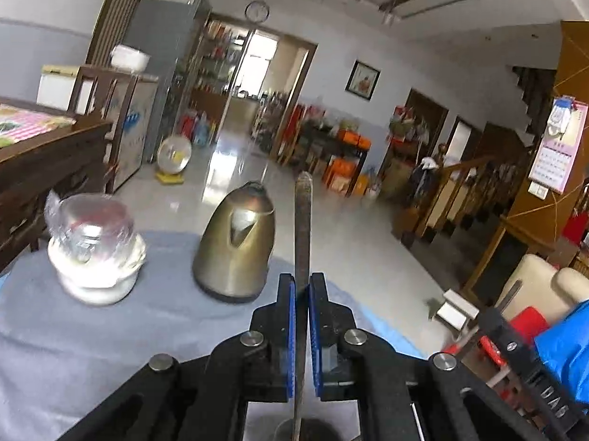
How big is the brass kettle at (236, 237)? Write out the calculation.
Real span ≈ 23.3 cm
Edge pixels: (223, 299), (248, 182)
Apparent span = √((248 - 223)² + (299 - 182)²) = 120 px
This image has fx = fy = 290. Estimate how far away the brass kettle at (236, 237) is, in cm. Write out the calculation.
Distance = focal length × real span / apparent span = 290 × 23.3 / 120 = 56.3 cm
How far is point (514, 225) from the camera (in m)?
1.72
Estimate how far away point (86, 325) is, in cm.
34.5
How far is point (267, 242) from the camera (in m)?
0.54
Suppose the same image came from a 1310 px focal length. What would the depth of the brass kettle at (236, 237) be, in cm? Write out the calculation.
Distance = focal length × real span / apparent span = 1310 × 23.3 / 120 = 254.4 cm
